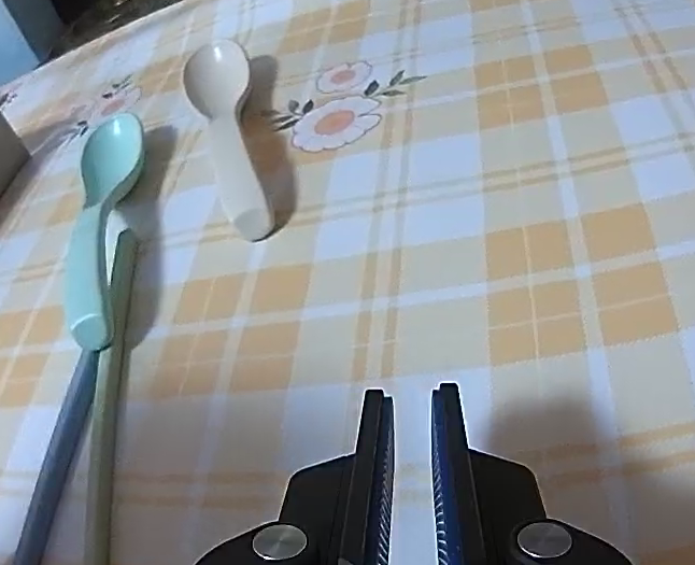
Is the spot at (675, 143) more distant from the camera than 10 cm?
Yep.
how far past the spot at (108, 310) is the spot at (445, 12), depth-wise
Answer in a sentence.
My estimate is 10 cm.
Does the spot at (169, 174) appear closer to the camera than the spot at (481, 517) in this picture?
Nope.
Which is further off, the spot at (266, 417) or the spot at (286, 143)? Answer in a sentence.
It's the spot at (286, 143).
Give an estimate of the distance between the spot at (286, 143) and the spot at (266, 417). Tell me briefly.
Looks like 13 cm.
